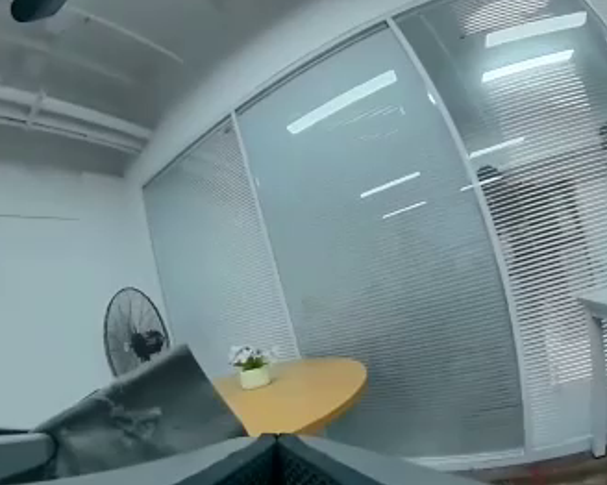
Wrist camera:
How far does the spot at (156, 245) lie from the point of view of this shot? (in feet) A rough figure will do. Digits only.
7
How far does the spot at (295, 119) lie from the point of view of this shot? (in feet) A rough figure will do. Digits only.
5
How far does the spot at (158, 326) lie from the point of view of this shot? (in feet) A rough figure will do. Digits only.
6
